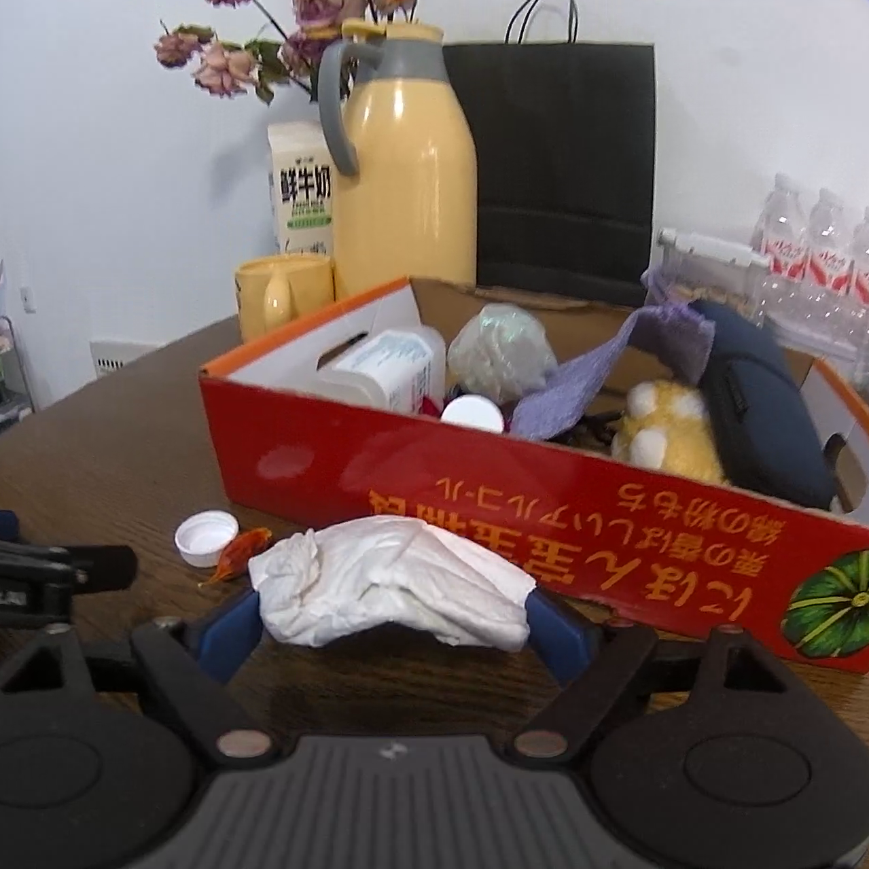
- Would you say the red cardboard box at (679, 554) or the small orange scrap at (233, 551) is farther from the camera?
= small orange scrap
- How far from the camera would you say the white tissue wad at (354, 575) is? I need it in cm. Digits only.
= 13.7
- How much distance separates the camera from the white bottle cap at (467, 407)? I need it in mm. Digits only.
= 231
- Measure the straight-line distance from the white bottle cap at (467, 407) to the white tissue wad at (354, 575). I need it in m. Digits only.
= 0.120
